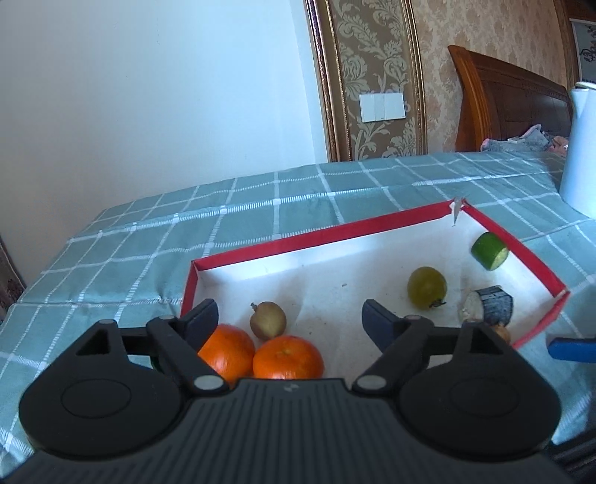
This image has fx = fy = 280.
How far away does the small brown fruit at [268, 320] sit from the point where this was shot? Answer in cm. approx. 20.1 centimeters
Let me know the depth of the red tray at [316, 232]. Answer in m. approx. 0.284 meters
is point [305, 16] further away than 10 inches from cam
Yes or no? yes
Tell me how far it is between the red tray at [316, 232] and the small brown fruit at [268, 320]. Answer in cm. approx. 11.5 centimeters
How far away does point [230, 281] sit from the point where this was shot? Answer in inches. approx. 11.1 inches
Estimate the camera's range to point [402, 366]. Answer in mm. approx. 66 millimeters
